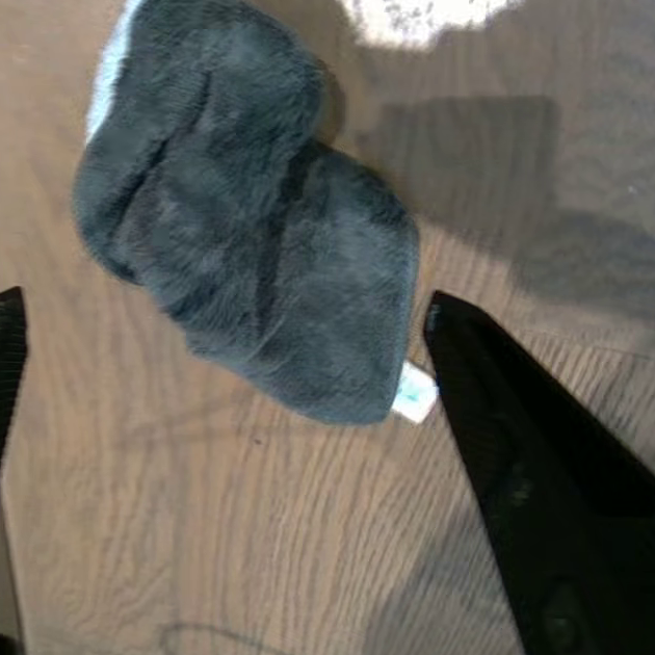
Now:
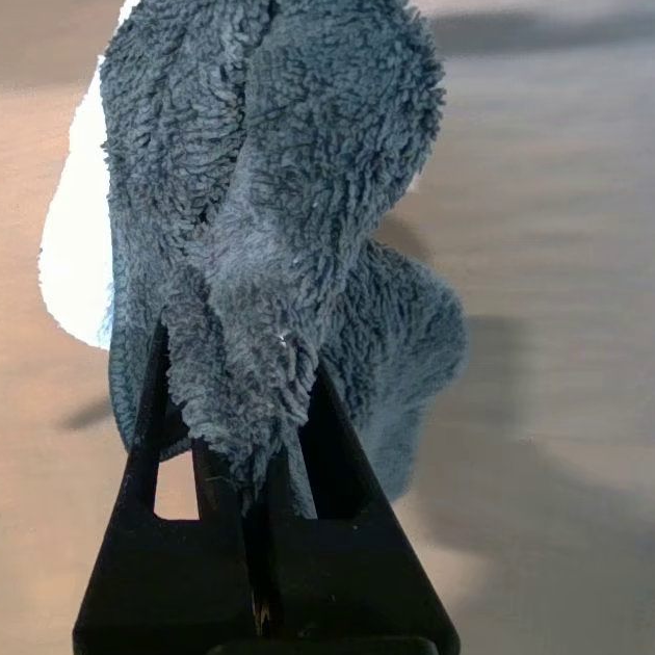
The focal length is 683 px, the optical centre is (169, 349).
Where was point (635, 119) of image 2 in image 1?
out of view
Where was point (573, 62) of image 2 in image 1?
out of view
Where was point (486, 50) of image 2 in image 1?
out of view
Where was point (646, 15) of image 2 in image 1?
out of view
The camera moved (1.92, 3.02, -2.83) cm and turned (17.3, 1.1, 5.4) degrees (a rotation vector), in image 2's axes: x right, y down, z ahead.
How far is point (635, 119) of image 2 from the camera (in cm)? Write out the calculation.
In image 1: out of view, so can't triangulate
Depth ≈ 22.4 cm
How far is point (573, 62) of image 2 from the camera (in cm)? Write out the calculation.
In image 1: out of view, so can't triangulate
Depth ≈ 22.5 cm
